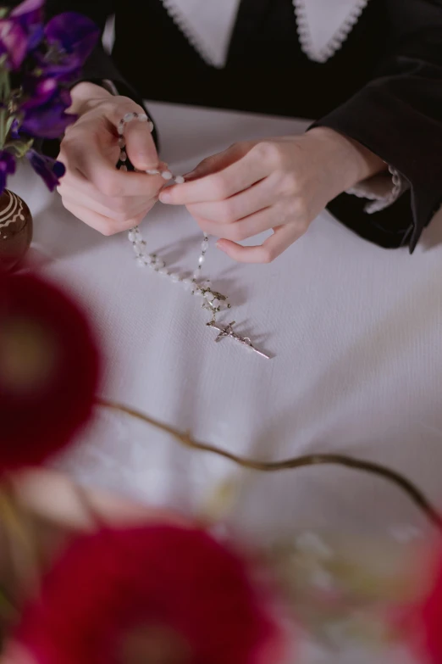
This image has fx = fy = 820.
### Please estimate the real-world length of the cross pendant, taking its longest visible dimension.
43 mm.

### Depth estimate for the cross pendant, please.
486 mm.

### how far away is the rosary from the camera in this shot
522 mm.

